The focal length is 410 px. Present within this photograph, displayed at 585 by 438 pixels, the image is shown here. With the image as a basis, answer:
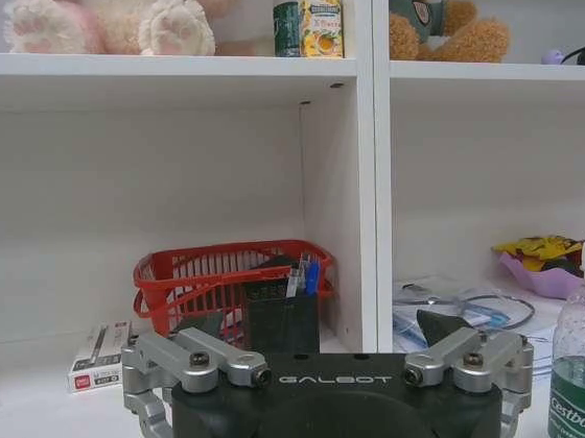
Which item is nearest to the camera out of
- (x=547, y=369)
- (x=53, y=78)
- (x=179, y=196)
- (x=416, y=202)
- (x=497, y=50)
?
(x=53, y=78)

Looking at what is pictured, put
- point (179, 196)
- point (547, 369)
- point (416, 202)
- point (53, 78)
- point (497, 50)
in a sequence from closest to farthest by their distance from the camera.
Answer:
point (53, 78)
point (547, 369)
point (497, 50)
point (179, 196)
point (416, 202)

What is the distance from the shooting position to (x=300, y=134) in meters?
0.665

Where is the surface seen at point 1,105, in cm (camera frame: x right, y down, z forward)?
(-35.6, -13.9, 50.7)

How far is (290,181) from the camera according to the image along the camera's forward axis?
671mm

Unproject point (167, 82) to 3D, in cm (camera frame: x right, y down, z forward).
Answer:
(-12.6, -13.8, 41.6)

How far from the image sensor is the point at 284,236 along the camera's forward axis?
2.232 feet

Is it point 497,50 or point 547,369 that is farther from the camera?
point 497,50

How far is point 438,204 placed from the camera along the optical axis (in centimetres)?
74.4

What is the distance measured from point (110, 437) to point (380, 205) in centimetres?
35.1

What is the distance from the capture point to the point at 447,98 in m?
0.608

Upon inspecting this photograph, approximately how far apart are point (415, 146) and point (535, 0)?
1.159 feet

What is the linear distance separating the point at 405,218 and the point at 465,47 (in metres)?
0.314

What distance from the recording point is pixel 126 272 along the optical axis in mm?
628

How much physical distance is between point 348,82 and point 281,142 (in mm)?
223

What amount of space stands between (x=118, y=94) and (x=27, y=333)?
0.390 meters

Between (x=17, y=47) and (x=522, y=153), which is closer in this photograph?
(x=17, y=47)

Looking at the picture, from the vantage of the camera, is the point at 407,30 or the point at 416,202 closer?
the point at 407,30

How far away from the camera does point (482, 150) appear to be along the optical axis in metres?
0.749

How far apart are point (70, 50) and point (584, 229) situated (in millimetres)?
948

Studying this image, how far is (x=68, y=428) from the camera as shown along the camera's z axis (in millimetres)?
392

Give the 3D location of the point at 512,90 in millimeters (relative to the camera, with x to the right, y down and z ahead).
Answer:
(302, -177, 554)

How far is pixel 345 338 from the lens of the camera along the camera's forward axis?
0.527 m
